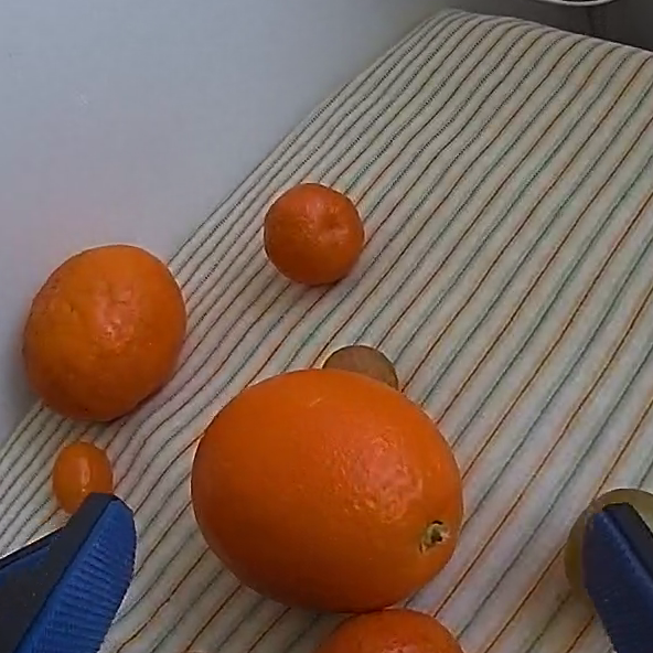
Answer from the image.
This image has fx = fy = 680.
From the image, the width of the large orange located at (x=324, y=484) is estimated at 68 mm.
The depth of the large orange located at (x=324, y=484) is 150 mm.
